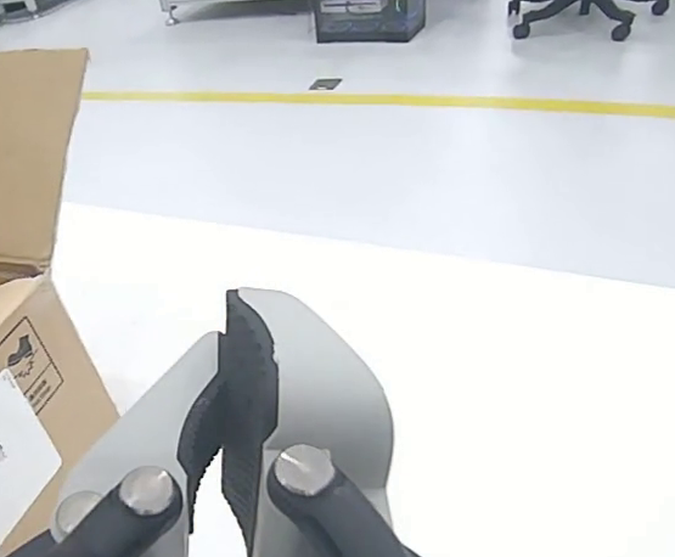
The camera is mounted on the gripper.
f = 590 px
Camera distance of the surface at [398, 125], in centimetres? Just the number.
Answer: 194.3
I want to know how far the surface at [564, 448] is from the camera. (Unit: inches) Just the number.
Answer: 14.0
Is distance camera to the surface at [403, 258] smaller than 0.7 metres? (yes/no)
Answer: yes
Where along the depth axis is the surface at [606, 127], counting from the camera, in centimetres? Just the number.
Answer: 181.7
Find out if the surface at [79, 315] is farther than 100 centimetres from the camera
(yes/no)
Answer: no
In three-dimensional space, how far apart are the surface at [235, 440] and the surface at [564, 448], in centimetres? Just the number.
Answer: 29.7
